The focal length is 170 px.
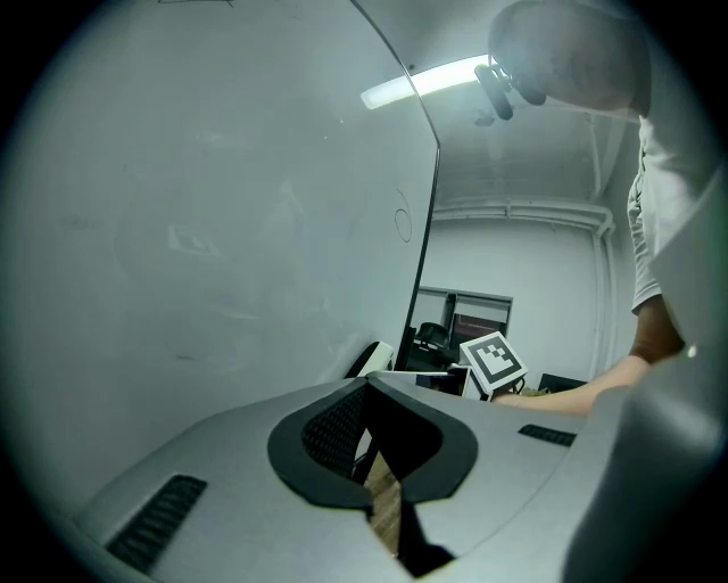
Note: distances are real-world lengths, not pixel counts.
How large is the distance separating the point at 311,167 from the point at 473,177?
111.39 inches

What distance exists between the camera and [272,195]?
0.12 m

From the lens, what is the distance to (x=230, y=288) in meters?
0.10

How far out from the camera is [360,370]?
0.21 m

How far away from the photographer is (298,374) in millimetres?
162

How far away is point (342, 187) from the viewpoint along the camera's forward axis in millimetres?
173

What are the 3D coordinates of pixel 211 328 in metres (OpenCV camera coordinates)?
(-0.109, 0.026, 0.096)

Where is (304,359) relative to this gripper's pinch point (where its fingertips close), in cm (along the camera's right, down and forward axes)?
(-7.1, 1.6, 5.6)

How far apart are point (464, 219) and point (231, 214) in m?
2.85

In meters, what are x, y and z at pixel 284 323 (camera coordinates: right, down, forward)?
(-0.072, 0.029, 0.145)

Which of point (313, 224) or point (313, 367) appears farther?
point (313, 367)

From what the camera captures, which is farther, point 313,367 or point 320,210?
point 313,367

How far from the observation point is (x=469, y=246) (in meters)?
2.18

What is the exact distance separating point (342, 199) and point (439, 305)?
2.45 m

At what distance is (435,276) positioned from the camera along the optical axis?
2425mm

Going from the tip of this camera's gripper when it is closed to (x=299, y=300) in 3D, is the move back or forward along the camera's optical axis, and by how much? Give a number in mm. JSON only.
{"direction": "forward", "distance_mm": 44}

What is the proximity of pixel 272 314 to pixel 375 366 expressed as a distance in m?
0.14

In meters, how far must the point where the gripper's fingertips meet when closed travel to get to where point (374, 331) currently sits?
0.16

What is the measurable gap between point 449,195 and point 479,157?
0.70 m

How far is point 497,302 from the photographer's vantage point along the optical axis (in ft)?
6.27

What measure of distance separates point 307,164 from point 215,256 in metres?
0.11

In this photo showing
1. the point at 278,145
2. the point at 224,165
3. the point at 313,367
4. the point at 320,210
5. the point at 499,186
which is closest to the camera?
the point at 224,165

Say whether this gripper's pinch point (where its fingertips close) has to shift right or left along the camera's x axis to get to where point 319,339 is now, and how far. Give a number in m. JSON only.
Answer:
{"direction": "left", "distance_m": 0.058}

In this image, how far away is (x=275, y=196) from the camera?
0.12 m

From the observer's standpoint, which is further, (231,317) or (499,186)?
(499,186)

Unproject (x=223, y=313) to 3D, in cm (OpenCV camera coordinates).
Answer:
(-10.2, 1.5, 10.3)

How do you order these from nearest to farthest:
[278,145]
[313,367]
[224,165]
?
[224,165] → [278,145] → [313,367]
